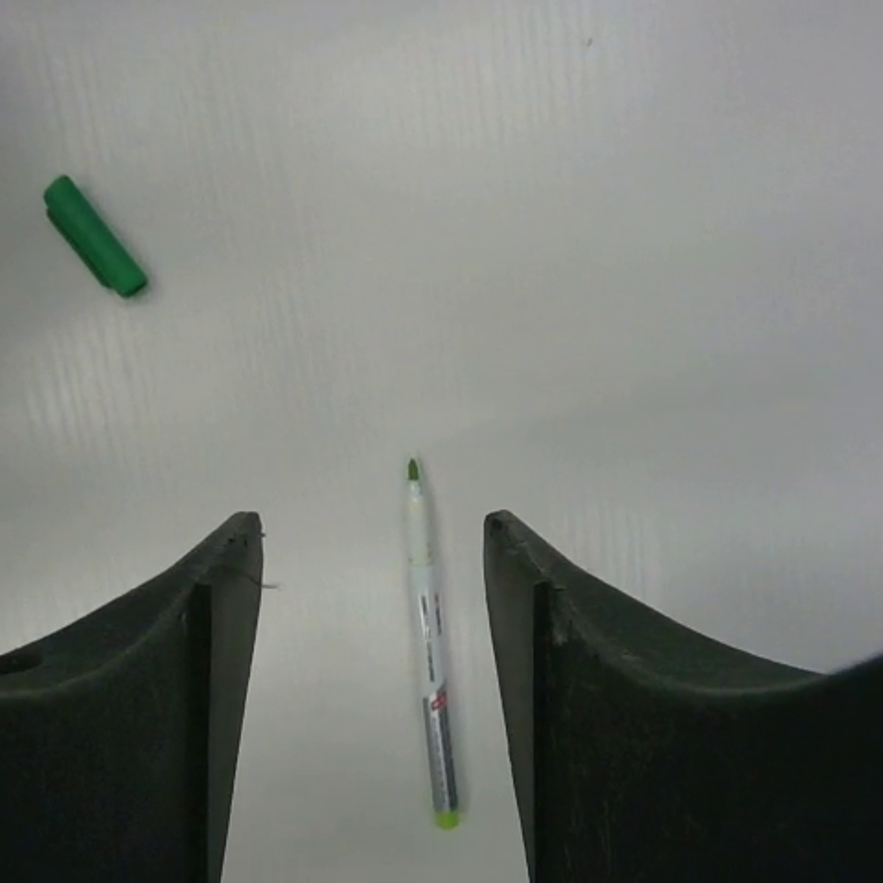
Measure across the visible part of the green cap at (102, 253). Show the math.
Actual size ≈ 4.3 cm
Edges: (49, 185), (134, 294)
Apparent size = √((134 - 49)² + (294 - 185)²) = 138 px
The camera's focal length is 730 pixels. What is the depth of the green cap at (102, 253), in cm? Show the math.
Distance = focal length · actual size / apparent size = 730 · 4.3 / 138 = 22.7 cm
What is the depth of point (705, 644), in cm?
8.1
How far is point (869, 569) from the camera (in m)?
0.255
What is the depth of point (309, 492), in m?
0.253
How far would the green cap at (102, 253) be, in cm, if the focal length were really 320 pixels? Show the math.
Distance = focal length · actual size / apparent size = 320 · 4.3 / 138 = 10.0 cm
